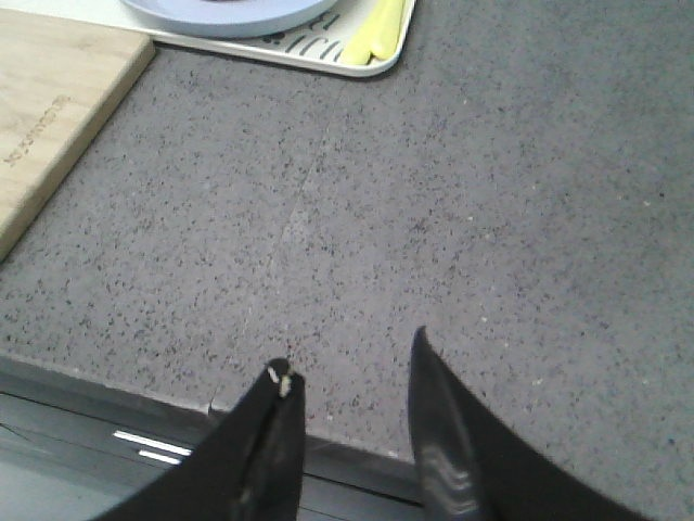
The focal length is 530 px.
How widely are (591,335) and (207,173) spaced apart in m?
0.261

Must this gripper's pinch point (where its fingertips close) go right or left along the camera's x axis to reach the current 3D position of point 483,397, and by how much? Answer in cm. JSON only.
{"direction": "right", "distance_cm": 7.0}

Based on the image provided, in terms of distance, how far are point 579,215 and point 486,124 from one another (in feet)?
0.316

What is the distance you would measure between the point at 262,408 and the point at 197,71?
0.388m

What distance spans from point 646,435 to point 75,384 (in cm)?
30.3

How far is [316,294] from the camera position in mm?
313

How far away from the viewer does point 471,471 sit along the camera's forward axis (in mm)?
71

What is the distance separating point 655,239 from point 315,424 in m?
0.241

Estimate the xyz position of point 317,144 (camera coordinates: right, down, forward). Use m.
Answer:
(-0.019, -0.073, 0.379)

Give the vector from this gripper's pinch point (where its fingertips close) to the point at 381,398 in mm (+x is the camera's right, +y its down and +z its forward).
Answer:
(17, 47, 163)

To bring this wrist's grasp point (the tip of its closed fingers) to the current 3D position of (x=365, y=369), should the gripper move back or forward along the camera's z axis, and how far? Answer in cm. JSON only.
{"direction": "forward", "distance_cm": 17.1}

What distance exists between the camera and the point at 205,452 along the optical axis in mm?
77

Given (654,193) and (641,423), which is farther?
(654,193)

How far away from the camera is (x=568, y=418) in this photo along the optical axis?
10.86 inches

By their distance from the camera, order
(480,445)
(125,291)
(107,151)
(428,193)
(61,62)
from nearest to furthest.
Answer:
(480,445)
(125,291)
(428,193)
(107,151)
(61,62)

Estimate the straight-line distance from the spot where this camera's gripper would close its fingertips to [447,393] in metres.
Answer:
0.029

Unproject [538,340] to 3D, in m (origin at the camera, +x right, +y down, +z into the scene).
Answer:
(0.109, 0.051, 0.299)

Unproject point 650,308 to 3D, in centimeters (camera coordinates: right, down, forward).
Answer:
(17.8, 3.5, 31.2)

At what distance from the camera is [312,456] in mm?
297

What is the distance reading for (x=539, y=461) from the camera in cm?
7.3

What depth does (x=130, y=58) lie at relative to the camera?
1.360 ft

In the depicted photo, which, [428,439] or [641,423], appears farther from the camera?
[641,423]

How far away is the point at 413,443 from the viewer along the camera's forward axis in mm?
109

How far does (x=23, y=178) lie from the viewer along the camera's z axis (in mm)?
351

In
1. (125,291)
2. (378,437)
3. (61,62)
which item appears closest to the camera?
(378,437)

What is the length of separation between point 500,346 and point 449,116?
0.600ft

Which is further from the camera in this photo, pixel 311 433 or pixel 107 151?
pixel 107 151
